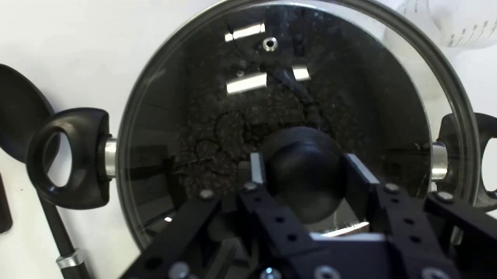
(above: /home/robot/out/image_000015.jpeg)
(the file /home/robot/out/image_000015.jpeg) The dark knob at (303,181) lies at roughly 16 cm from the camera.
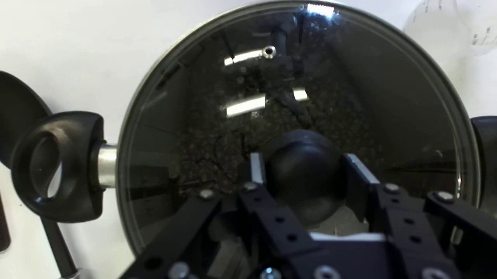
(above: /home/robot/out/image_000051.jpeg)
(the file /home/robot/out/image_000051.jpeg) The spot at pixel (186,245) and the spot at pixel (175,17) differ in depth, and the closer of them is the spot at pixel (186,245).
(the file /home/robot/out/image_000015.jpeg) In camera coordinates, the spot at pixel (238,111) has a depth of 22 cm.
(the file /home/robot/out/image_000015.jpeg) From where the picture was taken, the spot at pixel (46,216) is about 31 cm away.
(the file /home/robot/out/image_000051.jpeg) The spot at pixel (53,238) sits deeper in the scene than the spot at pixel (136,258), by 20 cm.
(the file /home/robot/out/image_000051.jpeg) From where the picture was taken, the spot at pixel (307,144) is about 16 cm away.
